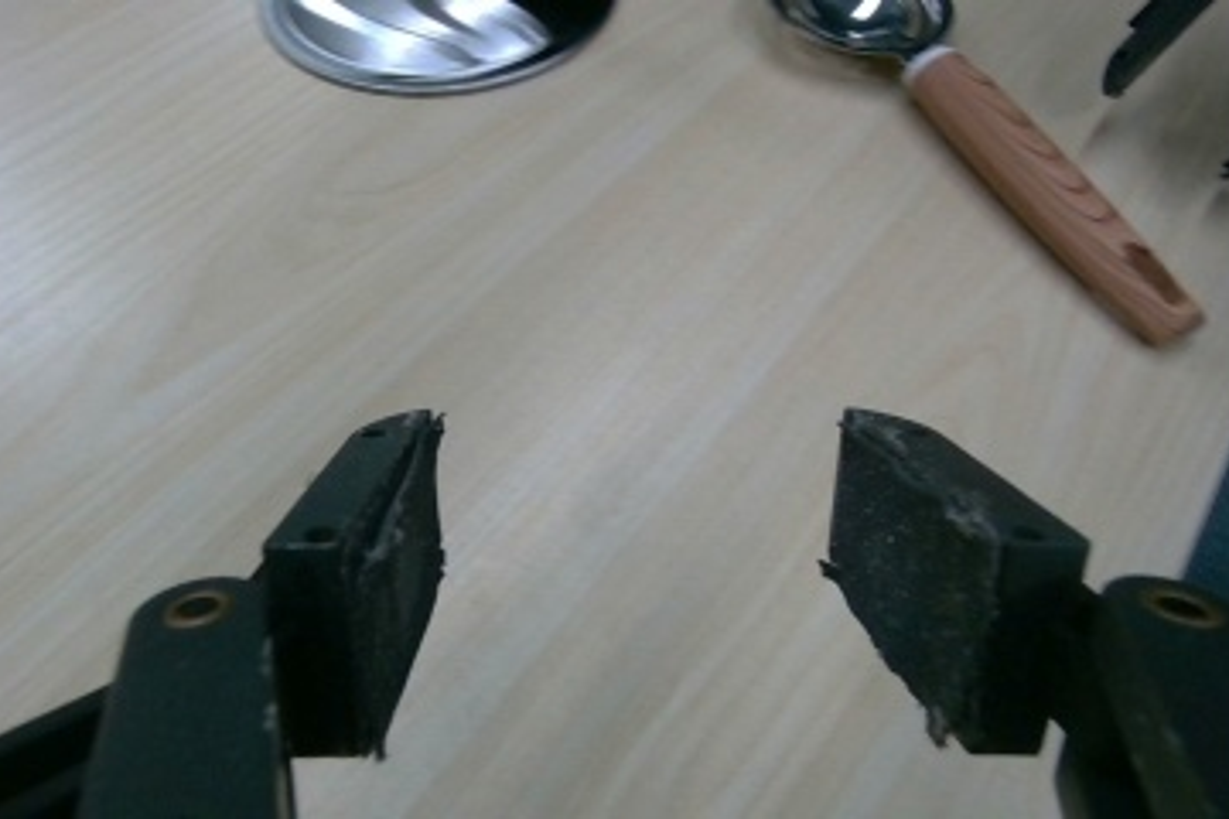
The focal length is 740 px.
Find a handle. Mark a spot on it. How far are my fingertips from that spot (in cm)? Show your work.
Where the fingertips would meet: pixel (640, 459), depth ≈ 11.4 cm
Handle: pixel (995, 138), depth ≈ 25.3 cm
Forward = object depth - fingertip depth = 25.3 - 11.4 = 13.9 cm
Right of the fingertips ≈ 13.4 cm
Down from the fingertips ≈ -10.1 cm
Total distance = √(forward² + right² + down²) = √(13.9² + 13.4² + (-10.1)²) = 21.8 cm
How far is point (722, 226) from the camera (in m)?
0.247
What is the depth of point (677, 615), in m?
0.179
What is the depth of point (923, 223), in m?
0.251
